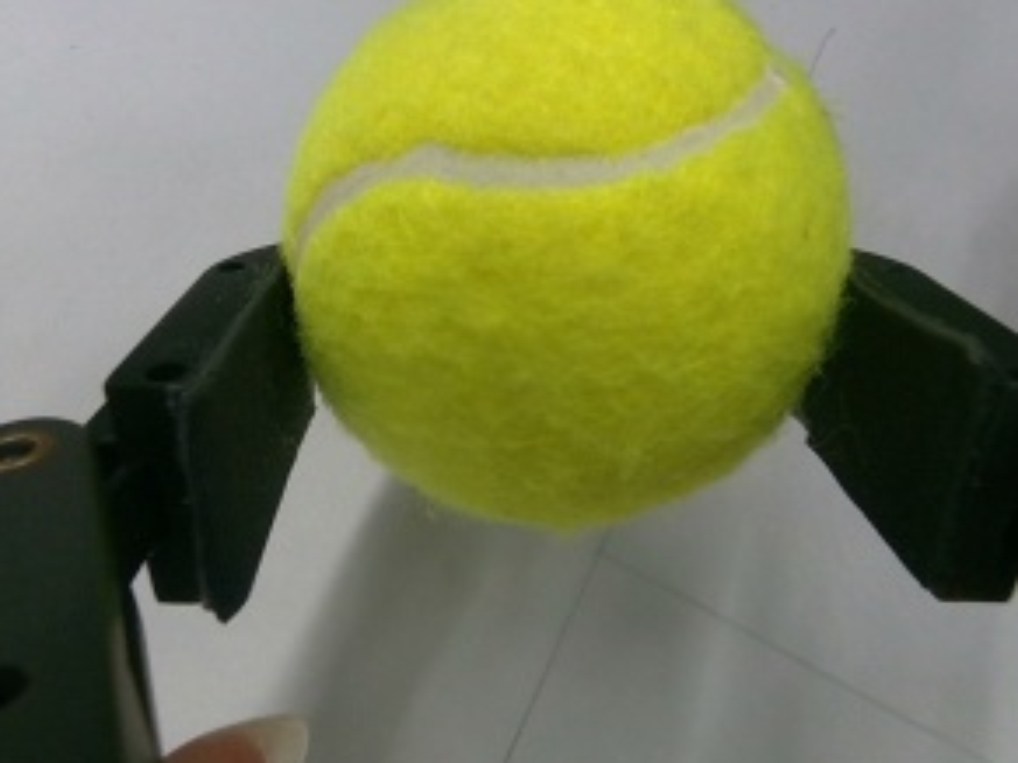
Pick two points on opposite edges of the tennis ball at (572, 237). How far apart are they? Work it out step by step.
True size ≈ 5.1 cm
Edge pixels: (300, 297), (840, 180)
Size in the image = √((840 - 300)² + (297 - 180)²) = 553 px
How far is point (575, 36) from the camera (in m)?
0.061
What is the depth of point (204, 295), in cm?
8.5
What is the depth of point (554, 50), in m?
0.061
